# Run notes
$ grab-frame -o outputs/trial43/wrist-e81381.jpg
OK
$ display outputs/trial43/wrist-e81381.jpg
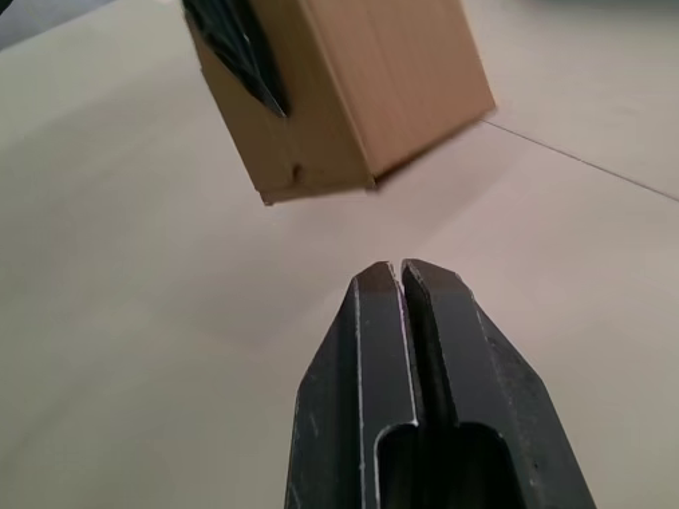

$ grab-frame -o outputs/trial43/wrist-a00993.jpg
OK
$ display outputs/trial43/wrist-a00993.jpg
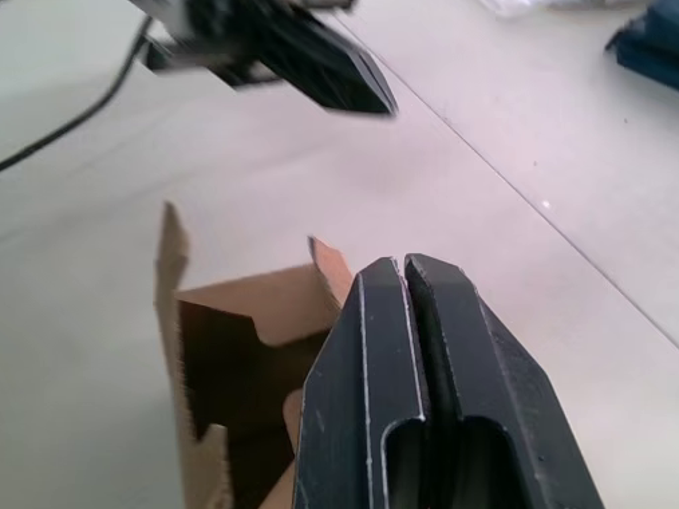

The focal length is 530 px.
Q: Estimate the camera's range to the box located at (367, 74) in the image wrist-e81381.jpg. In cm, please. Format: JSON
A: {"result_cm": 17.3}
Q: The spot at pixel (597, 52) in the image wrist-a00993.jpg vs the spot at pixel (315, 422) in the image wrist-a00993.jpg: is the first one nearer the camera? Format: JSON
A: {"result": false}
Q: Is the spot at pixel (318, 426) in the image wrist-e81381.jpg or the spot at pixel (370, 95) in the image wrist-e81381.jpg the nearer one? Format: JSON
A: {"result": "spot at pixel (318, 426) in the image wrist-e81381.jpg"}
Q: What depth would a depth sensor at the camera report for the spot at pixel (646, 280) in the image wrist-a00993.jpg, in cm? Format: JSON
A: {"result_cm": 29.4}
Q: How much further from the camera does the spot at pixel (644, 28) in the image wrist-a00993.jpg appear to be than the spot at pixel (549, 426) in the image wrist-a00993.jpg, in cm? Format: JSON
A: {"result_cm": 35.2}
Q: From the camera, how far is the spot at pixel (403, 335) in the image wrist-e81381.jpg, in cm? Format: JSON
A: {"result_cm": 7.1}
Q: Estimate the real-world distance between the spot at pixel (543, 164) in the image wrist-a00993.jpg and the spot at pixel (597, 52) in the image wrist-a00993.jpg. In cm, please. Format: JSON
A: {"result_cm": 16.2}
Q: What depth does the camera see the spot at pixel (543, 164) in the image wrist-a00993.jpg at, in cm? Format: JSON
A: {"result_cm": 36.4}
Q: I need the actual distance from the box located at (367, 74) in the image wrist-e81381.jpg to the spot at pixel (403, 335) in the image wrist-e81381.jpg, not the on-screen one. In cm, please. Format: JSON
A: {"result_cm": 12.4}
